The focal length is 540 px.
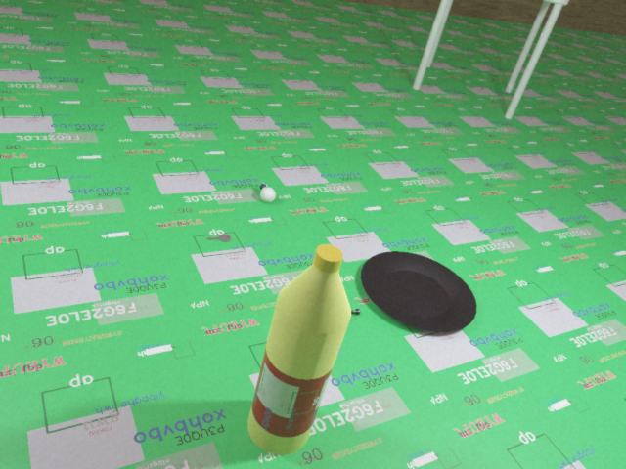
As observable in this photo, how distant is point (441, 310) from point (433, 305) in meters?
0.017

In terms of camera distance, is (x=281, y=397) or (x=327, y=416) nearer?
(x=281, y=397)

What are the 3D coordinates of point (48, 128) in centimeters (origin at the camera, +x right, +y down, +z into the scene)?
(-63.2, -25.4, 128.5)

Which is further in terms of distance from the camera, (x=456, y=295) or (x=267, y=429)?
(x=456, y=295)

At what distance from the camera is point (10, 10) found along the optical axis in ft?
6.208

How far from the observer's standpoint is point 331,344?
1.997ft

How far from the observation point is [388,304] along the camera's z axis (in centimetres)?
100.7

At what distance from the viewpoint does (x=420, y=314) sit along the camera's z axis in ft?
3.327

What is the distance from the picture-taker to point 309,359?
0.612 meters

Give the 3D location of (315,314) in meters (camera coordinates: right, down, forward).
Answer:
(0.003, 0.087, 0.586)

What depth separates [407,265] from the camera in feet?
3.704

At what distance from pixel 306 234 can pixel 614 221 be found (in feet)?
3.170

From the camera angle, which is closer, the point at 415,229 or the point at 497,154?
the point at 415,229

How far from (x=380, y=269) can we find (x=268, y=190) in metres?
0.313

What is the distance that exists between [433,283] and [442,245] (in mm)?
163

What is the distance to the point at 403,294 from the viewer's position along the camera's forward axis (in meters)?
1.052

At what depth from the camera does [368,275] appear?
41.91 inches
